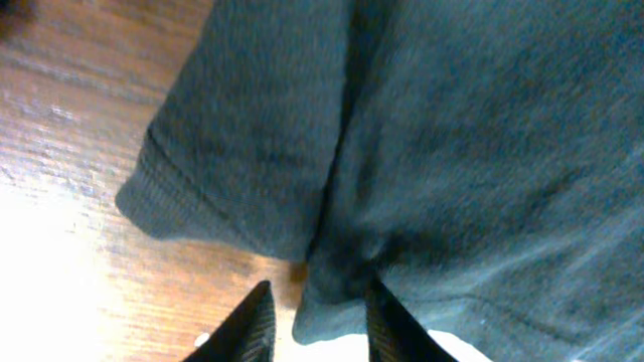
[request] Is the dark cloth at x=396, y=140 located on the left relative to the gripper in this image?
[reply] no
